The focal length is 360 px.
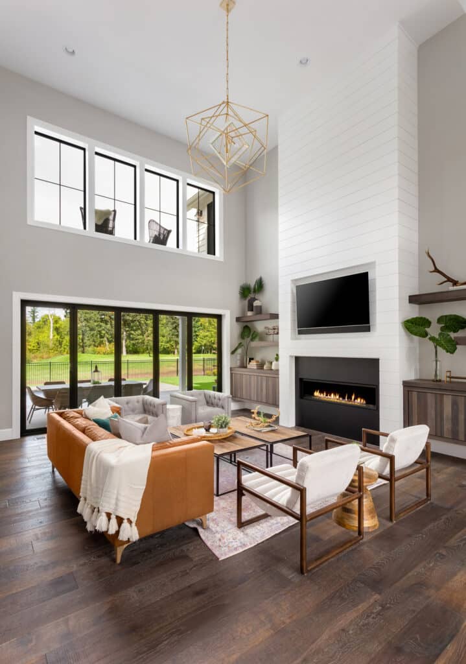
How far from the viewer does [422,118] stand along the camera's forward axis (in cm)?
522

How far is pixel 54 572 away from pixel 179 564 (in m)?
0.81

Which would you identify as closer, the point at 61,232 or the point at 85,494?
the point at 85,494

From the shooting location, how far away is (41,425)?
5.91m

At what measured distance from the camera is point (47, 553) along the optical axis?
2.52m

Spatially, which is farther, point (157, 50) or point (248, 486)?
point (157, 50)

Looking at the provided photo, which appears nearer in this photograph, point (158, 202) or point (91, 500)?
point (91, 500)

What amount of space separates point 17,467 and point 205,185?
6519 millimetres

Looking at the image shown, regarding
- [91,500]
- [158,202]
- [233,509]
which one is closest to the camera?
[91,500]

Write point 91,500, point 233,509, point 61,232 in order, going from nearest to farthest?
point 91,500 < point 233,509 < point 61,232

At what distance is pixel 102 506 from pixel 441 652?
196cm

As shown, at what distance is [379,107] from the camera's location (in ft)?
16.9

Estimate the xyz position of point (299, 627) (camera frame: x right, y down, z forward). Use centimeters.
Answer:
(35, 153, 185)

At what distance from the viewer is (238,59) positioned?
5473 millimetres

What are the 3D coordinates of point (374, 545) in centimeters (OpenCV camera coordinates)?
(104, 156, 260)

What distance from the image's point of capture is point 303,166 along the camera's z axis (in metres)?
6.32

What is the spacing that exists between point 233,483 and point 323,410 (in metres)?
2.79

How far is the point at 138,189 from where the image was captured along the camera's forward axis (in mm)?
7070

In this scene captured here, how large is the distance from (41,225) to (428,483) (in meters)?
6.42

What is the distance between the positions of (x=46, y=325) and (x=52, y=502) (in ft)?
11.4

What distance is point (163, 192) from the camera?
747 centimetres

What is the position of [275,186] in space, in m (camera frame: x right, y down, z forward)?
(0.92, -3.18, 7.77)

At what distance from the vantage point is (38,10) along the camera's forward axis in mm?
4656
